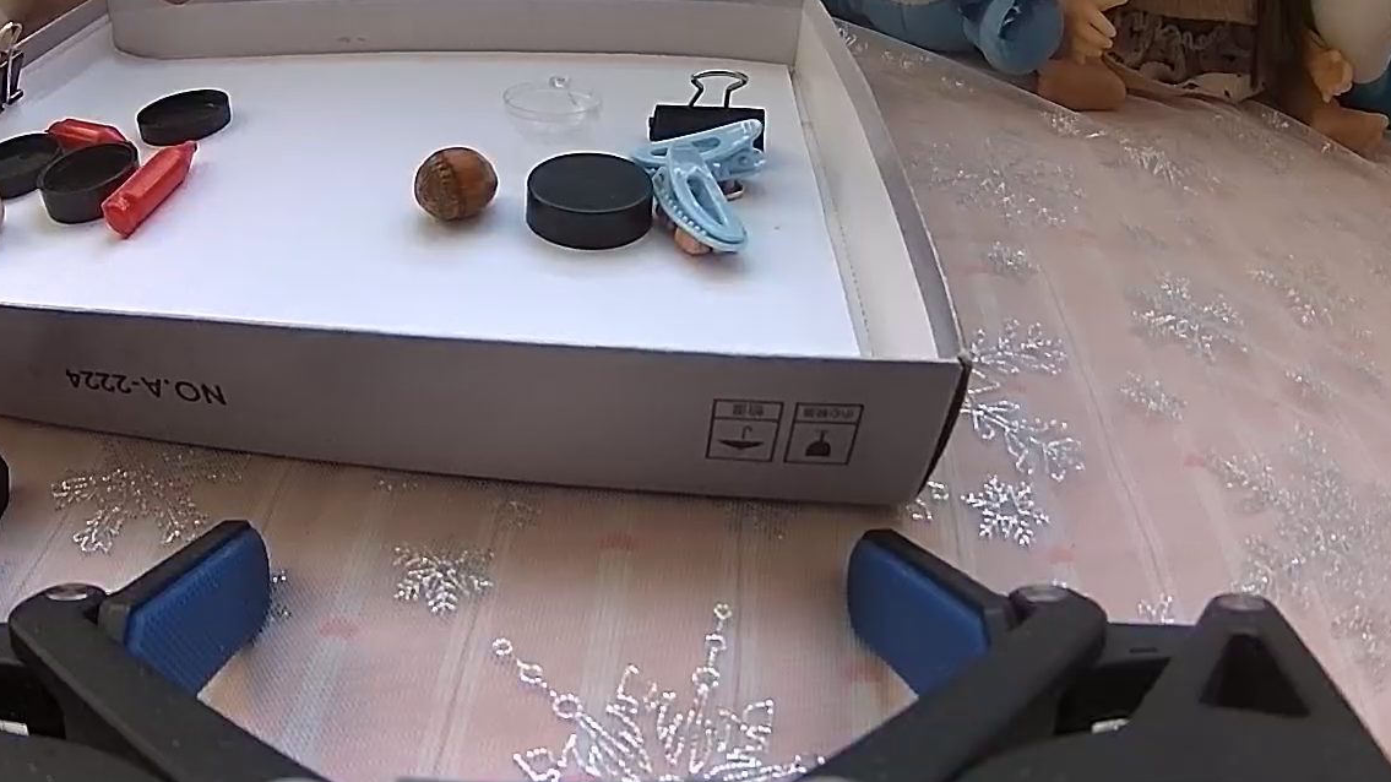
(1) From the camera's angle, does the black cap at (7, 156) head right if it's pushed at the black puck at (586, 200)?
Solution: yes
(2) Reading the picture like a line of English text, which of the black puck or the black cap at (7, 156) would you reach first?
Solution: the black cap
